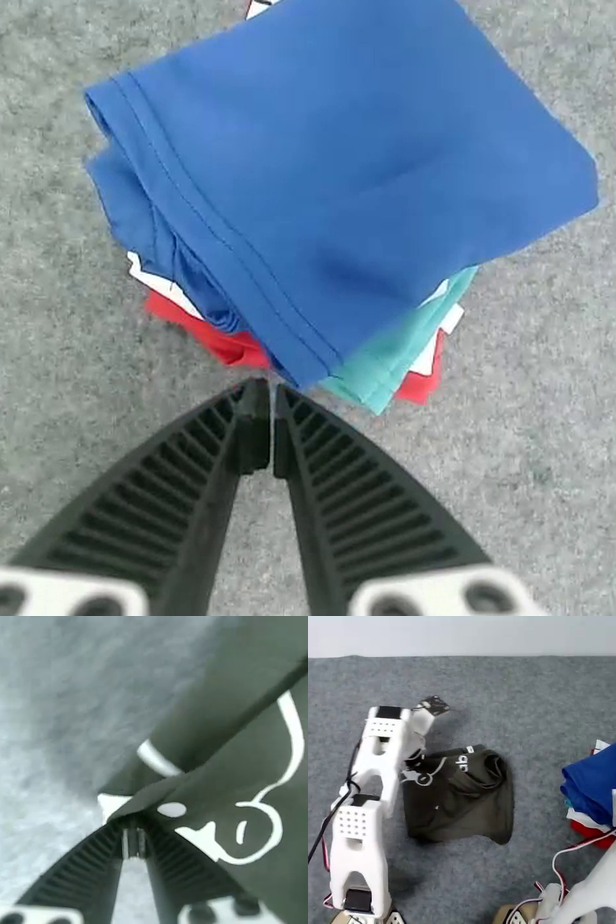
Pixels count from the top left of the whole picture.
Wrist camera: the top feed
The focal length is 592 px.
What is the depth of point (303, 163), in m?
0.23
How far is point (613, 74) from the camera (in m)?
0.36
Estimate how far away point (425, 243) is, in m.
0.23
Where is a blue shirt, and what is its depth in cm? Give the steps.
Position in the image: (336, 169)
Edges: (148, 270), (495, 50)
Size in pixels = sqrt((495 - 148)**2 + (270 - 50)**2) = 411 px
True size ~ 17.0 cm
Distance from the camera = focal length * true size / size in pixels = 592 * 17.0 / 411 = 24.5 cm
